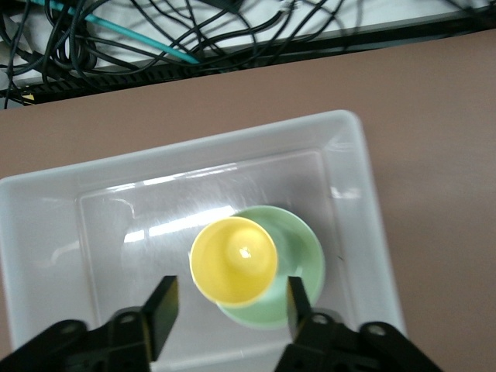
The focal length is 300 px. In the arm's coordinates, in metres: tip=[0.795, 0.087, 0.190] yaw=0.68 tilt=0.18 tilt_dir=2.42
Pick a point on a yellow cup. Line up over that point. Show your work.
Yellow cup: at (233, 260)
Where the gripper would land: (245, 262)
Offset right in the image ≈ -0.012 m
Offset up in the image ≈ 0.002 m
Image right, in the arm's axes = (cos(yaw), sin(yaw)) = (cos(0.68), sin(0.68)) = (0.778, 0.629)
Image up, in the arm's axes = (-sin(yaw), cos(yaw)) = (-0.629, 0.778)
Move = offset right × image right + offset up × image up = -0.012 × (0.778, 0.629) + 0.002 × (-0.629, 0.778) = (-0.011, -0.006) m
New position = tip + move = (0.795, 0.087) + (-0.011, -0.006) = (0.784, 0.081) m
Length of the move = √((-0.011)² + (-0.006)²) = 0.013 m
Lined up before the move (within 0.02 m)? 0.013 < 0.02, so yes
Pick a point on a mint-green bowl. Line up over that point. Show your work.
Mint-green bowl: at (298, 268)
Where the gripper would land: (245, 262)
Offset right in the image ≈ 0.057 m
Offset up in the image ≈ -0.012 m
Image right, in the arm's axes = (cos(yaw), sin(yaw)) = (cos(0.68), sin(0.68)) = (0.778, 0.629)
Image up, in the arm's axes = (-sin(yaw), cos(yaw)) = (-0.629, 0.778)
Move = offset right × image right + offset up × image up = 0.057 × (0.778, 0.629) + (-0.012) × (-0.629, 0.778) = (0.052, 0.027) m
New position = tip + move = (0.795, 0.087) + (0.052, 0.027) = (0.847, 0.114) m
Length of the move = √(0.052² + 0.027²) = 0.059 m
Lined up before the move (within 0.02 m)? 0.059 ≥ 0.02, so no
